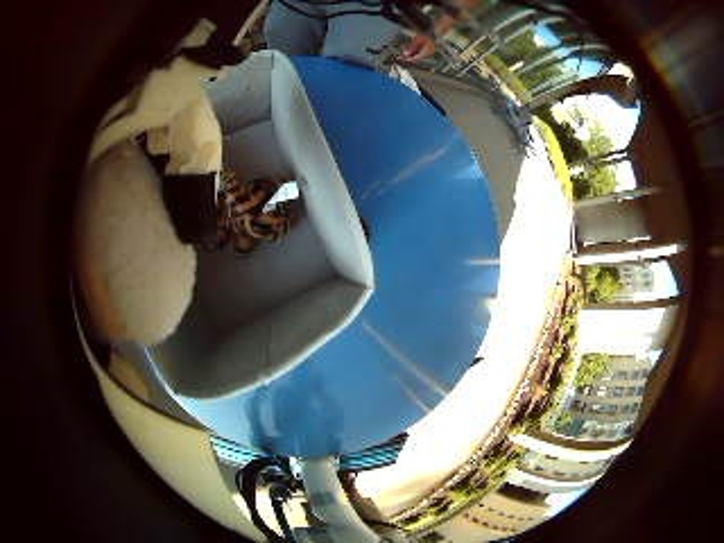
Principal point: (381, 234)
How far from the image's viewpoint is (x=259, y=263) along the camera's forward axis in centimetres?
21.3

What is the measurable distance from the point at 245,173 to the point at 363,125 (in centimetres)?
25.8

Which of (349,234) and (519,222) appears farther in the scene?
(519,222)

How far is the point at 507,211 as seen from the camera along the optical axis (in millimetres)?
2180

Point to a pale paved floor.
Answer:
[532,340]

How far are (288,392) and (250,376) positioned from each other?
20.6 cm

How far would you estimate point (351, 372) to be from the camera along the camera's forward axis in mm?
277

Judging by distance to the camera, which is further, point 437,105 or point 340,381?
point 437,105

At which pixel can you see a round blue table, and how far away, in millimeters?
(442, 216), 395 millimeters

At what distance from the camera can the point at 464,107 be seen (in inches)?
78.76

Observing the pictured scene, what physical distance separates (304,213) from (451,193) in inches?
14.40

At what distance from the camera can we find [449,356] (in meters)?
0.39

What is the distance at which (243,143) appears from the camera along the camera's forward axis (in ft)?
0.67

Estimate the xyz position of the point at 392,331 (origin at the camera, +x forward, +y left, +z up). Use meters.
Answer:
(0.319, -0.027, -0.161)

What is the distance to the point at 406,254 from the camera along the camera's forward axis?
1.121ft

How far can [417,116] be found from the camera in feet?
1.30

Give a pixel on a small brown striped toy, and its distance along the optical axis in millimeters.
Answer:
(250, 213), 150 millimeters

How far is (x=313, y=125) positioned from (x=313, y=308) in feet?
0.57

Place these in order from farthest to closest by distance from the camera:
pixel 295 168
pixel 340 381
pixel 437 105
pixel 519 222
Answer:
pixel 519 222 → pixel 437 105 → pixel 340 381 → pixel 295 168

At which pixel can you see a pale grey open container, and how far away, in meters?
(306, 306), 0.178 meters

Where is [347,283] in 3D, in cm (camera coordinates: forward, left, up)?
(18.4, 3.5, -3.7)
